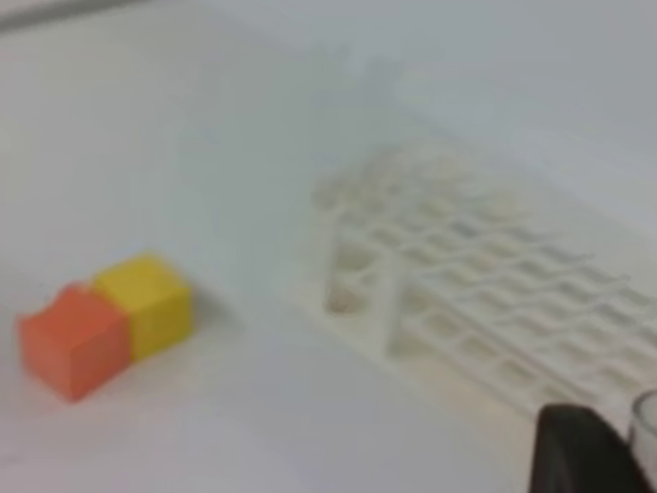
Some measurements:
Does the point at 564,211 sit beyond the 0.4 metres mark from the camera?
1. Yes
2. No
1
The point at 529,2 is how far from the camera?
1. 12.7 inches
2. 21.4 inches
2
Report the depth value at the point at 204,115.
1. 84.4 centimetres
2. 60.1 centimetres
2
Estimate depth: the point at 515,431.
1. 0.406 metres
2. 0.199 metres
1
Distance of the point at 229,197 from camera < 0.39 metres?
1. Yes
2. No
2
